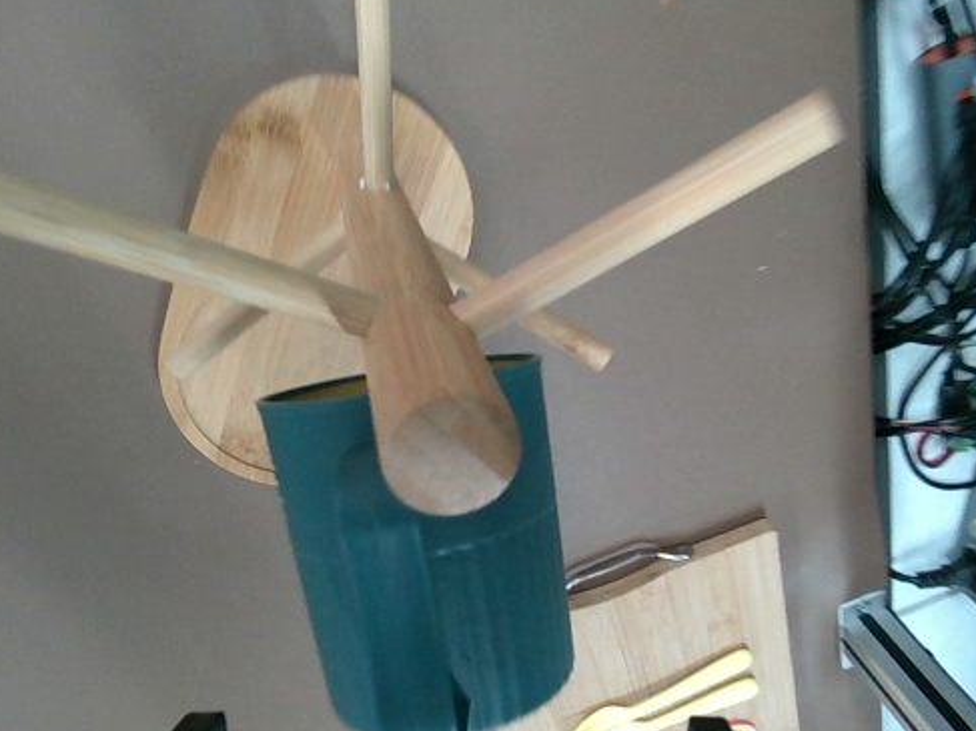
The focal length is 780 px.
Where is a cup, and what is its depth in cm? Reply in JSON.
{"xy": [439, 613], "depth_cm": 17.5}
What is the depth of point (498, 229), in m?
0.41
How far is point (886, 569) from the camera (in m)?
0.61
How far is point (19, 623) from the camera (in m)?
0.47
